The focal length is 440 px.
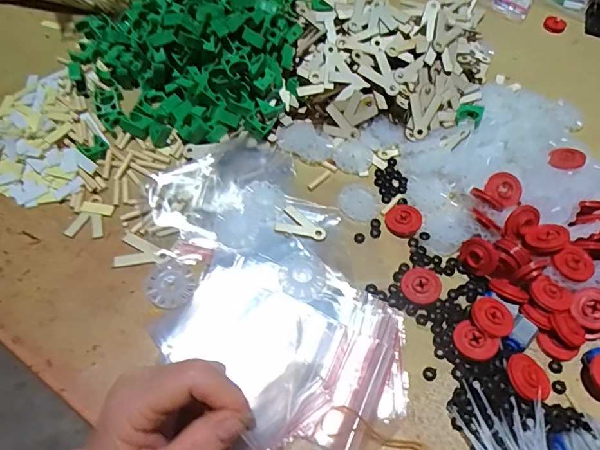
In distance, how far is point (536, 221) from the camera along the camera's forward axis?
1.229ft

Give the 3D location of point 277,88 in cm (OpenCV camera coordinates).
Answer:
(-2.3, -14.1, 44.9)

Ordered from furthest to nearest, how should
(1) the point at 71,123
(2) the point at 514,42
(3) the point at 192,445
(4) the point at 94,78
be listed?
(2) the point at 514,42, (4) the point at 94,78, (1) the point at 71,123, (3) the point at 192,445

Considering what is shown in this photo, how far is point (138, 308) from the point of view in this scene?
346 mm

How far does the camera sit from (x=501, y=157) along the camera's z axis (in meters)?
0.421

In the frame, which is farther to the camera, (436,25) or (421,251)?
(436,25)

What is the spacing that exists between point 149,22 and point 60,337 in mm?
343

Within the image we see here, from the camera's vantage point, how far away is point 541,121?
1.508ft

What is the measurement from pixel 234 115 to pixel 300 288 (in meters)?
0.195

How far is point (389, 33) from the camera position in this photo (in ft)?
1.464

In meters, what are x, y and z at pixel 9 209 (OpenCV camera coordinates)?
(-0.259, -0.013, 0.388)

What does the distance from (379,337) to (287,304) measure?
0.249 feet

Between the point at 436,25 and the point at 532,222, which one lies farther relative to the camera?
the point at 436,25

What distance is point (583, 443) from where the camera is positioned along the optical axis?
0.991 ft

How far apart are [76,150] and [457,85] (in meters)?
0.385

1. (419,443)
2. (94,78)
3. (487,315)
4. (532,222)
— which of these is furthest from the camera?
(94,78)

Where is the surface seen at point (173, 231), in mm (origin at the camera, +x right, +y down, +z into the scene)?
(-111, 6, 384)

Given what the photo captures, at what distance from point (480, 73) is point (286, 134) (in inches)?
9.97

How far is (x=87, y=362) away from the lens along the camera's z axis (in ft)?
1.057

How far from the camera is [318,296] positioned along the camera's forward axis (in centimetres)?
35.6

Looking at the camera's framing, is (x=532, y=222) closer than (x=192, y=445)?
No

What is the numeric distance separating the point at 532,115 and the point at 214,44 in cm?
34.0

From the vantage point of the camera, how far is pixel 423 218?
15.84 inches
